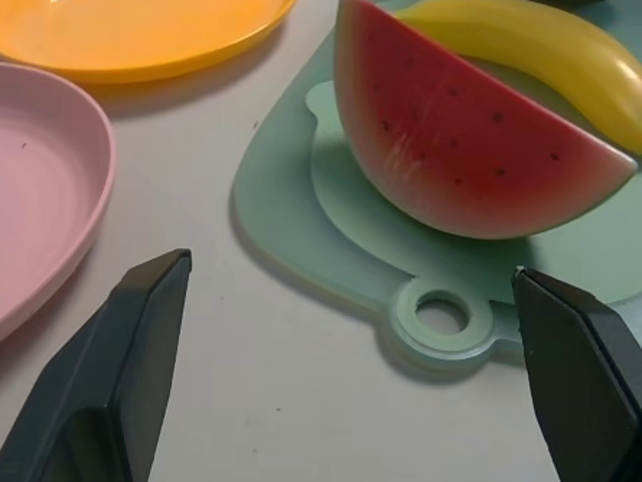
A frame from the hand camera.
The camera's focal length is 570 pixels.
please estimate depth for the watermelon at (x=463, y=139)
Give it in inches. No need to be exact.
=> 8
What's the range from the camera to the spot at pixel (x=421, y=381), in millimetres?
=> 196
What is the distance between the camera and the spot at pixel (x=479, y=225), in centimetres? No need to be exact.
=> 21
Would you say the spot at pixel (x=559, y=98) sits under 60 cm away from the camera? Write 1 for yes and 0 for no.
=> 1
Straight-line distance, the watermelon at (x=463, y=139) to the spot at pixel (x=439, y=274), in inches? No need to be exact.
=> 2
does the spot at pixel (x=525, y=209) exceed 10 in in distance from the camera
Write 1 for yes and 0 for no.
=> 0
